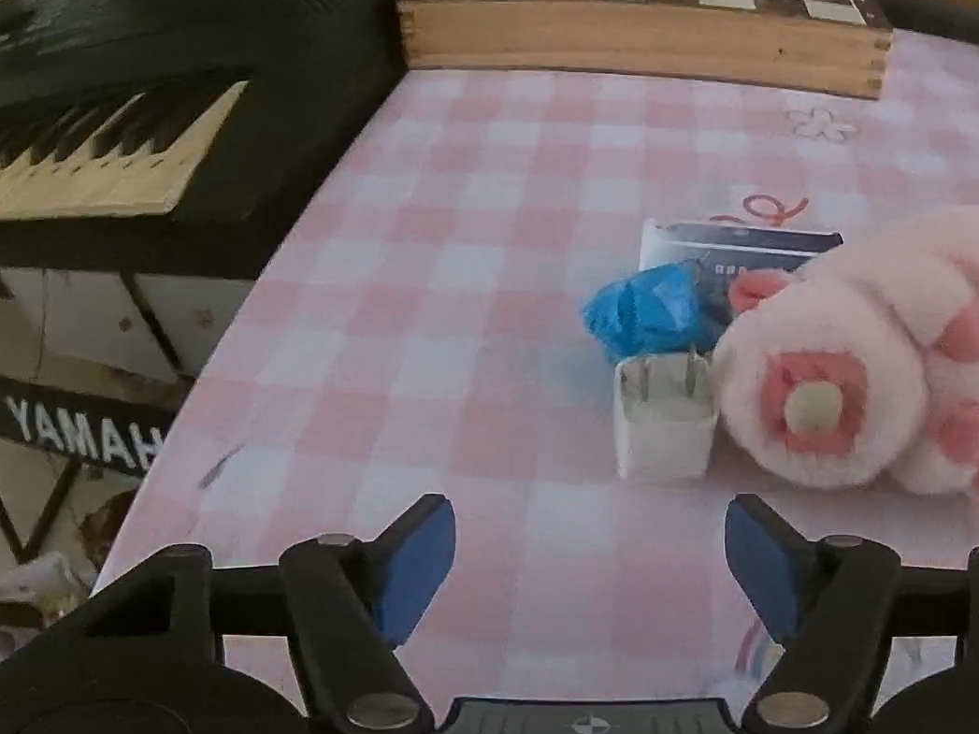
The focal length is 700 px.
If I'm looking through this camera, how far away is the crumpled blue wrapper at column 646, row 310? Approx. 19.9 cm
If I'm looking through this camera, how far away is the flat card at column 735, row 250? Approx. 22.5 cm
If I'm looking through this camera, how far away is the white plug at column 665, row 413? Approx. 18.8 cm
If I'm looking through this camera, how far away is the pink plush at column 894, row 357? Approx. 16.2 cm
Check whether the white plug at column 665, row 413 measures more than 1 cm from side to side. Yes
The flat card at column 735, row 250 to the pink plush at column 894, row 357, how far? Approx. 7.7 cm
